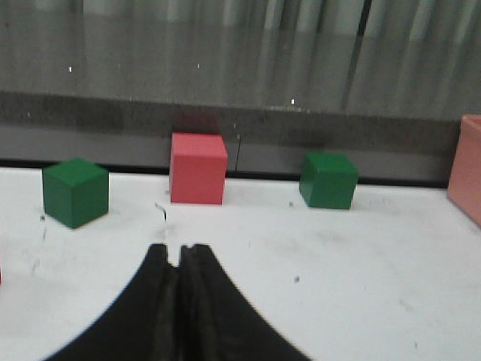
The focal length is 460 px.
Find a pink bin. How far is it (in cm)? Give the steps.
Pixel: (467, 188)
Endpoints: (467, 115), (467, 213)
Span in the image = 213 - 115 = 98 px
Actual span ~ 11.6 cm
Depth = focal length * actual span / span in the image = 460 * 11.6 / 98 = 54.4 cm
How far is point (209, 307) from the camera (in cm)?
8.8
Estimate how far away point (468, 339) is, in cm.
36.8
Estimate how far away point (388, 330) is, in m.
0.371
